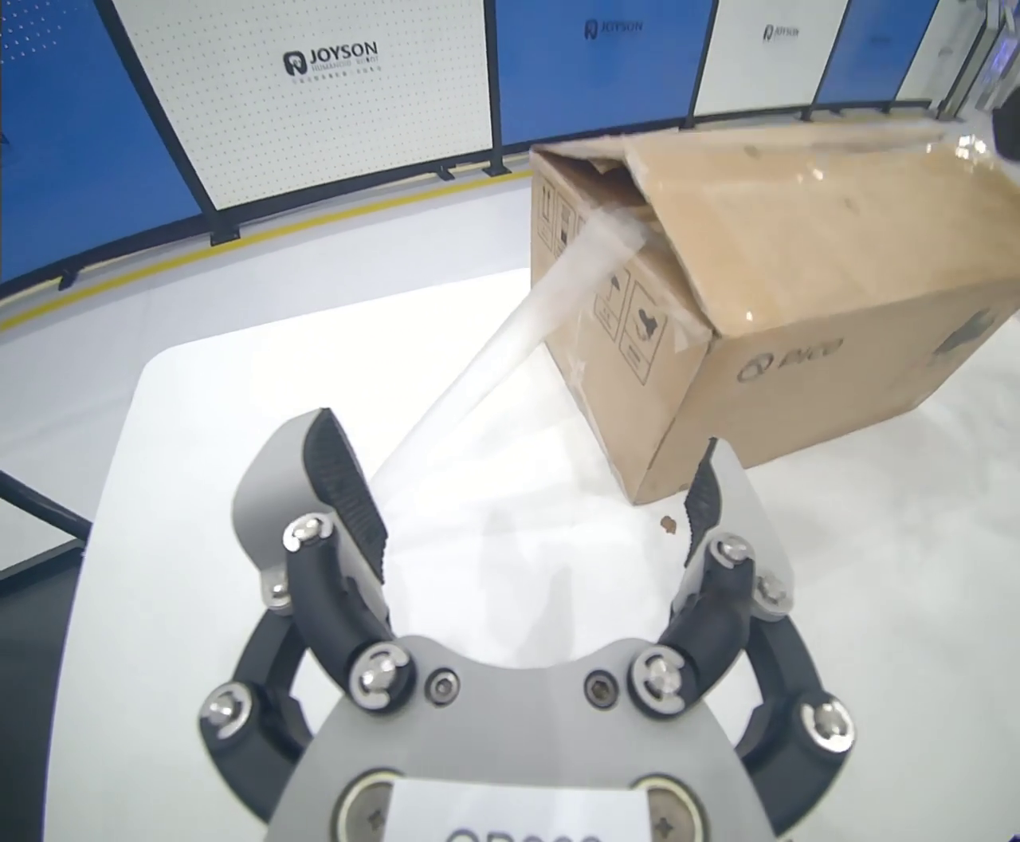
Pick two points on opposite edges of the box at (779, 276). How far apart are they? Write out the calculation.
Real size ≈ 22.7 cm
Opposite edges: (765, 127), (797, 448)
Size in pixels = √((797 − 765)² + (448 − 127)²) = 323 px
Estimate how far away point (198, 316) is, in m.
1.433
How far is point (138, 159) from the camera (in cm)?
144.2
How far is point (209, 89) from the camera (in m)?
1.410
